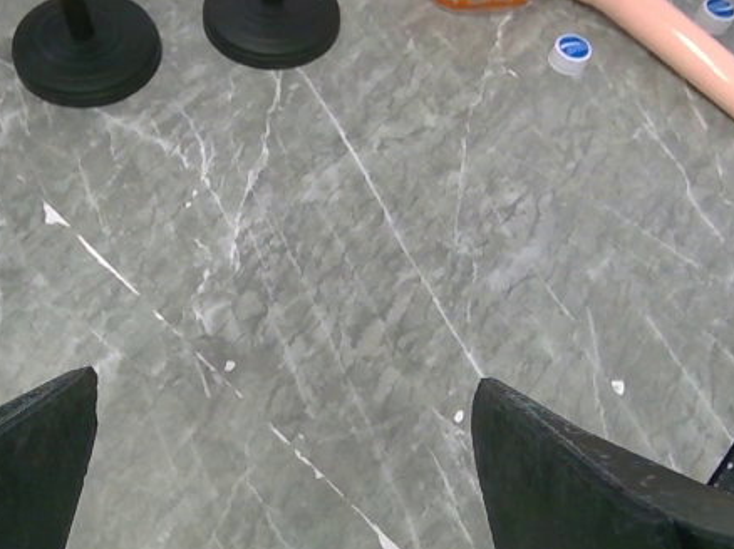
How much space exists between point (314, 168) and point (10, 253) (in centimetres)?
21.3

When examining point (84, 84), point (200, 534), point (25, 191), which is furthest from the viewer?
point (84, 84)

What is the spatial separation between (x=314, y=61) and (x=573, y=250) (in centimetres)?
24.4

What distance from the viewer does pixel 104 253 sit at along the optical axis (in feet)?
1.371

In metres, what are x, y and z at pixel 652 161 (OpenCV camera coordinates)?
(0.214, -0.085, 0.518)

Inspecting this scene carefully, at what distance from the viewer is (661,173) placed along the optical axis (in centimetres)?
51.4

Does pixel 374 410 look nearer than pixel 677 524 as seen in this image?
No

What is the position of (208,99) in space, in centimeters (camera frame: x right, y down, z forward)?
(-11.9, -13.1, 48.9)

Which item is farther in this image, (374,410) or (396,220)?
(396,220)

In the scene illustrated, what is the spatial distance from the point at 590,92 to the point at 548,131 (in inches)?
2.29

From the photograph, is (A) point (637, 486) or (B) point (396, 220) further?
(B) point (396, 220)

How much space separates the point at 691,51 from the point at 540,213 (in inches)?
7.67

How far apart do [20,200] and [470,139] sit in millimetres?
324

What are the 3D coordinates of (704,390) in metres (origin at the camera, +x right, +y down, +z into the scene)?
(0.214, 0.075, 0.432)

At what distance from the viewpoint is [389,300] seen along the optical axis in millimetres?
431

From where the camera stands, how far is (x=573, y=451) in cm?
10.0

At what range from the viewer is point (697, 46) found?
0.541 metres

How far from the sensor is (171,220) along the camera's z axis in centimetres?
43.7

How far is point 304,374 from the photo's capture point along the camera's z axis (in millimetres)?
398

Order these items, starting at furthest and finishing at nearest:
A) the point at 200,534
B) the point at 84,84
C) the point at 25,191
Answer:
the point at 84,84
the point at 25,191
the point at 200,534

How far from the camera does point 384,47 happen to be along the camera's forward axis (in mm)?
538

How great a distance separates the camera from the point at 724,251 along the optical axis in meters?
0.487
